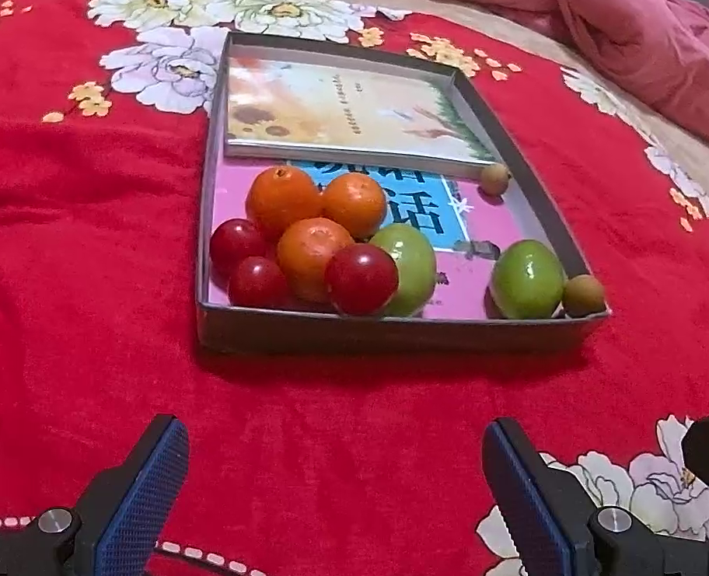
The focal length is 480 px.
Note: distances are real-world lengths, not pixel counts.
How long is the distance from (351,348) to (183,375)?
79mm

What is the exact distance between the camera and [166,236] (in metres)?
0.249

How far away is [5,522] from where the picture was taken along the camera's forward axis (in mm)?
141

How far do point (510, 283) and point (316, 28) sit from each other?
368 mm

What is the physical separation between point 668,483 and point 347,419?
196 millimetres

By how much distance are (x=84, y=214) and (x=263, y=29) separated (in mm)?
296

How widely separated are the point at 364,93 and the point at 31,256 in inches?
11.45

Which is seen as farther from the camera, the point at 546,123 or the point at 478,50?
the point at 478,50

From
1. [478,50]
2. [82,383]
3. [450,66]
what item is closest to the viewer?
[82,383]

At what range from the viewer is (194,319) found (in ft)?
0.724

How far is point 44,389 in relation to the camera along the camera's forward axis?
0.572 feet

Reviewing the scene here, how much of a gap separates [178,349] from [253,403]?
1.68 inches

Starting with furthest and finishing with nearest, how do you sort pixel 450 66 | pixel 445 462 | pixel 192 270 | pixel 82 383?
pixel 450 66 > pixel 192 270 > pixel 445 462 > pixel 82 383

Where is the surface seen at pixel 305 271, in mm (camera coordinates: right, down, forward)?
(-23, -8, 222)

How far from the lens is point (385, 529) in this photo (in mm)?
185

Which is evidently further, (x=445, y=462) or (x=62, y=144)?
(x=62, y=144)

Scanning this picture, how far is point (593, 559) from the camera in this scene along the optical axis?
66 mm

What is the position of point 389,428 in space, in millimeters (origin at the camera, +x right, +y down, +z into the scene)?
(16, 65, 215)

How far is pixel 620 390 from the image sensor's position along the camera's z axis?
257 millimetres

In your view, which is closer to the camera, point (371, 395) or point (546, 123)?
point (371, 395)

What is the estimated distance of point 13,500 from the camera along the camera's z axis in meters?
0.147

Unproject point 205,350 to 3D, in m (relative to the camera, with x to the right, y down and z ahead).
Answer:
(-0.068, 0.029, 0.211)

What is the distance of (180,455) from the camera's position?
0.359ft
